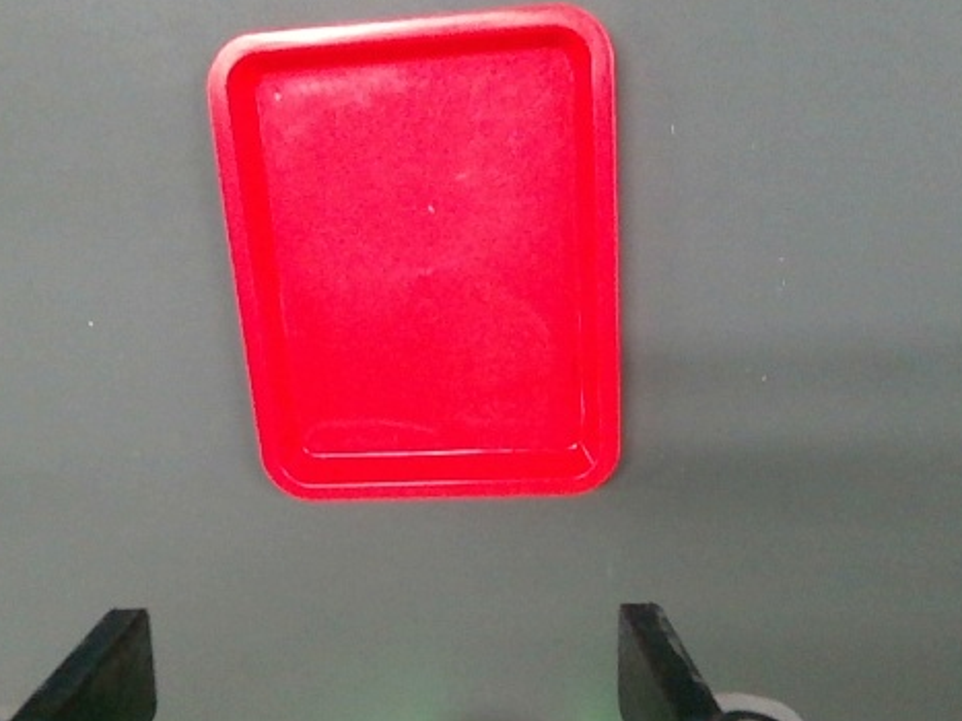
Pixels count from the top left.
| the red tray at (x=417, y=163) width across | 26.6cm. |
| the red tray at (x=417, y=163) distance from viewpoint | 55.4cm. |
